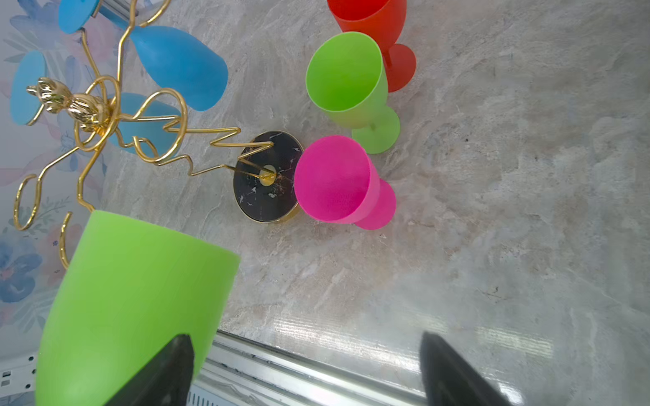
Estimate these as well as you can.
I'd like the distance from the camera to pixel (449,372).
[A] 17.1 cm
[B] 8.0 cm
[B]
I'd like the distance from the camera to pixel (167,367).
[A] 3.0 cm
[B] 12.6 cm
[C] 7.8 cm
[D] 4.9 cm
[C]
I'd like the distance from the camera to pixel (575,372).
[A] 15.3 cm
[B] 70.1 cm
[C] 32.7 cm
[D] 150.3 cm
[C]
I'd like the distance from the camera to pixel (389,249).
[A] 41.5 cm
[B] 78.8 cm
[A]
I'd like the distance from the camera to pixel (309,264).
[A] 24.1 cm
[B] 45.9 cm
[B]
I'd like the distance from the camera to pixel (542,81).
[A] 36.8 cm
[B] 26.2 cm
[A]
